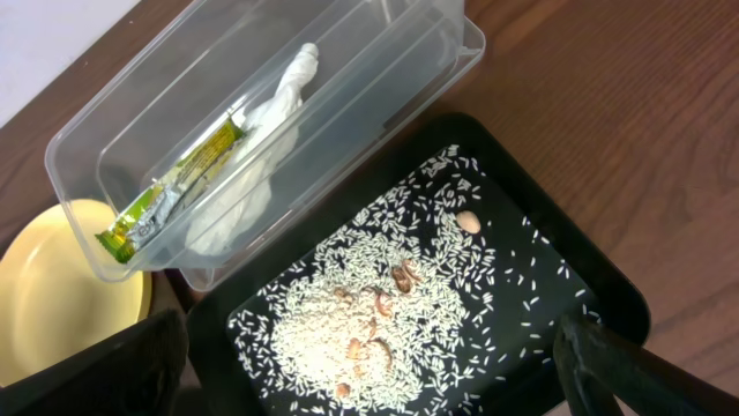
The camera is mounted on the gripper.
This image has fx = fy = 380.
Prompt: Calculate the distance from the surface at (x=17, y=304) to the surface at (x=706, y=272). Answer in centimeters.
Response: about 57.9cm

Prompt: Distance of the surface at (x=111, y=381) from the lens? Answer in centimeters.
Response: about 6.9cm

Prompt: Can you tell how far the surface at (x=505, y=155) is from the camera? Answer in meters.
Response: about 0.274m

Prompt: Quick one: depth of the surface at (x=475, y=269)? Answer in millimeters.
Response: about 272mm

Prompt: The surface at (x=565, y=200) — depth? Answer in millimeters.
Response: about 264mm

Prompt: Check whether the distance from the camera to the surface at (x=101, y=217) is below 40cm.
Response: yes

